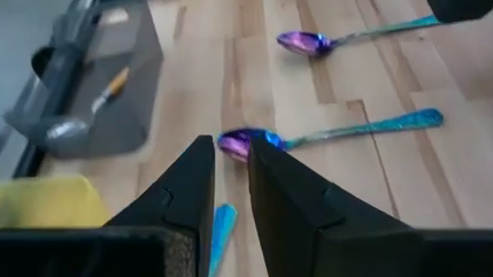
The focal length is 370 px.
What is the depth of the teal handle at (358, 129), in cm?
33.0
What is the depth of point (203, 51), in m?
0.493
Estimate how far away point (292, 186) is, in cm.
7.3
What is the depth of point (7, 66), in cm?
224.2
